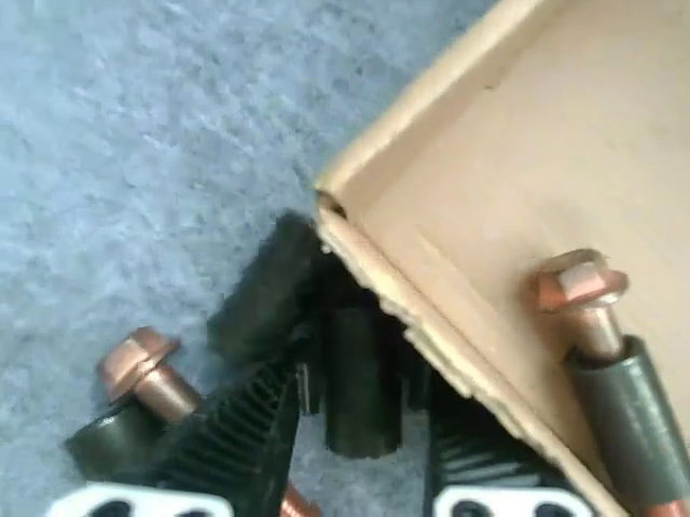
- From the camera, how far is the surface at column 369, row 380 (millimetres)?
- Somewhere near 112 mm.
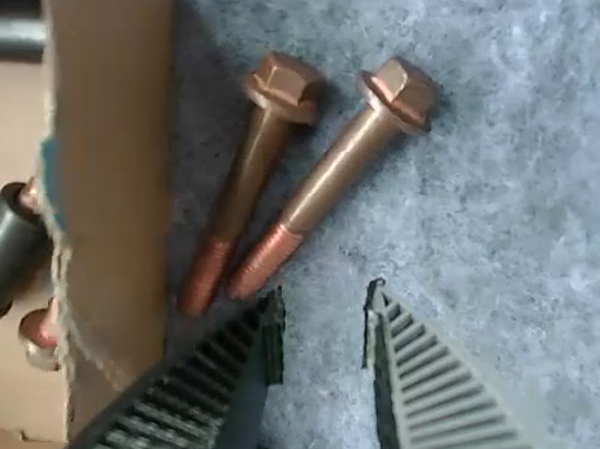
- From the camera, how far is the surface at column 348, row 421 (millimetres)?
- Somewhere near 168 mm.
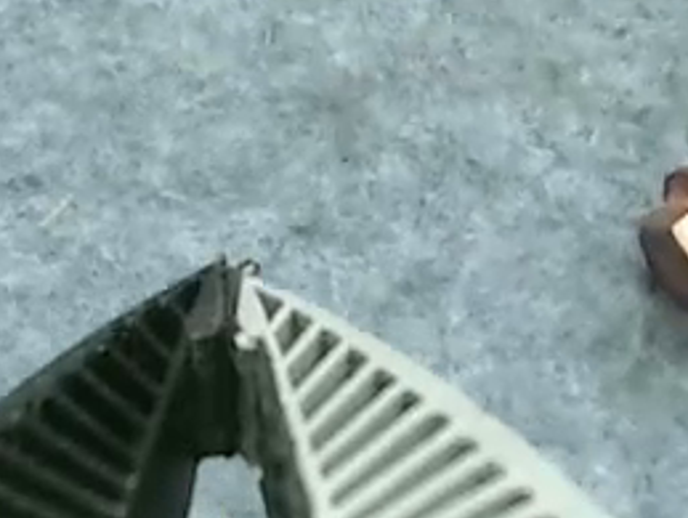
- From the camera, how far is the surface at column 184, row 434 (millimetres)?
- Somewhere near 116 mm.
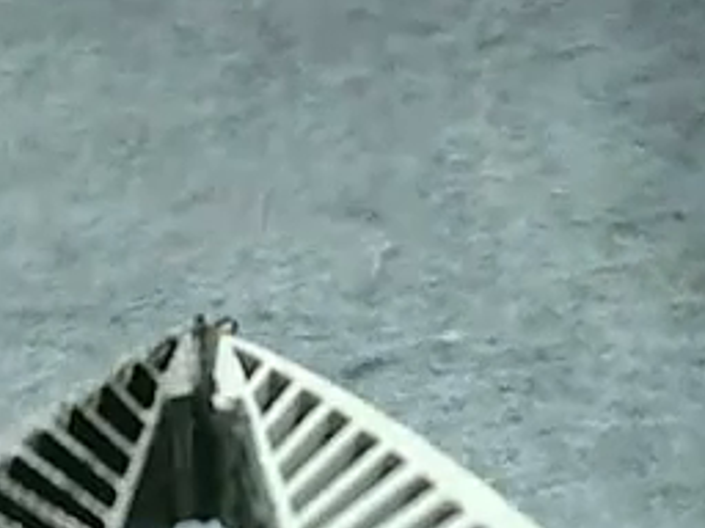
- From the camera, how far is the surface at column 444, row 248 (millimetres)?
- Somewhere near 248 mm.
